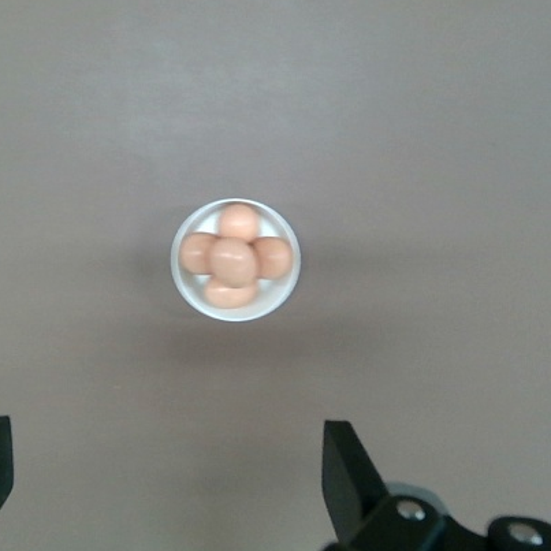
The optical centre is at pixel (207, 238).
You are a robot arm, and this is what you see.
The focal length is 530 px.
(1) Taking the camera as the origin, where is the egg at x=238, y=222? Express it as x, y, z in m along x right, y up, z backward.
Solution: (0.029, 0.015, -0.496)
